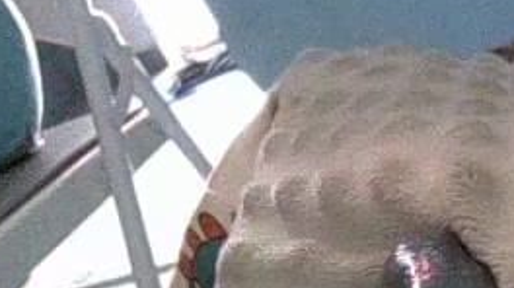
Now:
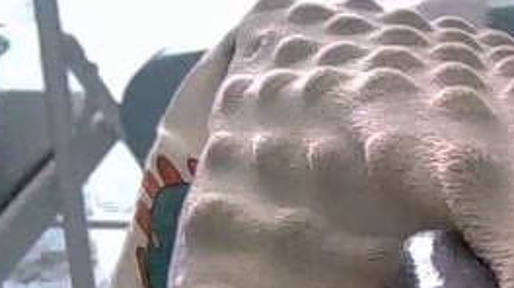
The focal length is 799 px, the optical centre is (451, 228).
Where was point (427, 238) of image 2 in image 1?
moved
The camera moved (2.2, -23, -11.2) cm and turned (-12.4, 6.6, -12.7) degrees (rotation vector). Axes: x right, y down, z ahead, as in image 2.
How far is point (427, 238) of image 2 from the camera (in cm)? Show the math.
In image 1: it moved, so can't triangulate
Depth by eye ≈ 9.6 cm
